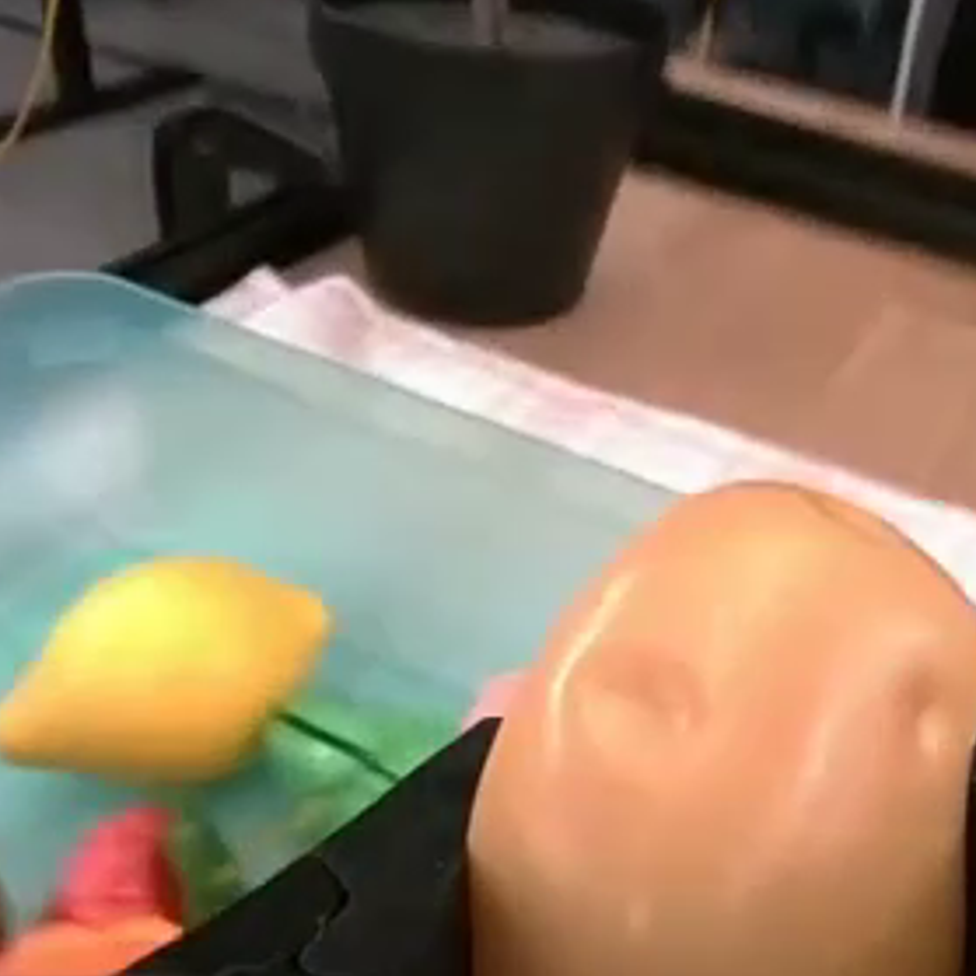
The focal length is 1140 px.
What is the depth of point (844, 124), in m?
0.581
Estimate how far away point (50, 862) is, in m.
0.211
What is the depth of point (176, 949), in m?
0.064
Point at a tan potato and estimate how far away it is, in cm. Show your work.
Position in the image: (722, 792)
Endpoints: (474, 820), (961, 869)
Size in the image = √((961 − 474)² + (869 − 820)²) = 489 px
Actual size ≈ 3.6 cm
Depth = focal length × actual size ÷ size in the image = 1140 × 3.6 ÷ 489 = 8.4 cm
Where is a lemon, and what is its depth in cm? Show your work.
Position in the image: (176, 655)
Endpoints: (94, 772), (243, 564)
Size in the image = √((243 − 94)² + (772 − 564)²) = 256 px
Actual size ≈ 4.7 cm
Depth = focal length × actual size ÷ size in the image = 1140 × 4.7 ÷ 256 = 20.9 cm
